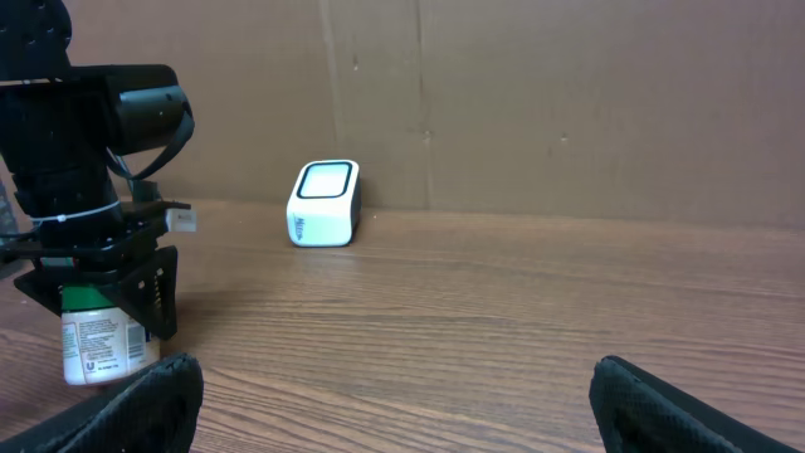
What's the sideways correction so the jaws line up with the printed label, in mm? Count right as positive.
-234

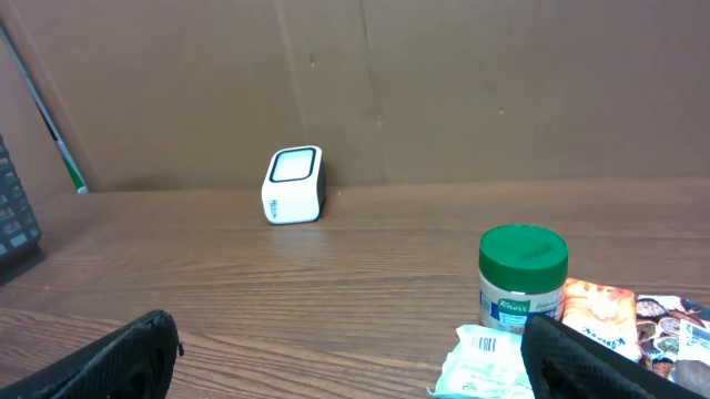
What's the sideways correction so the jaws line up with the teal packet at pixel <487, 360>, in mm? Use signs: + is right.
102

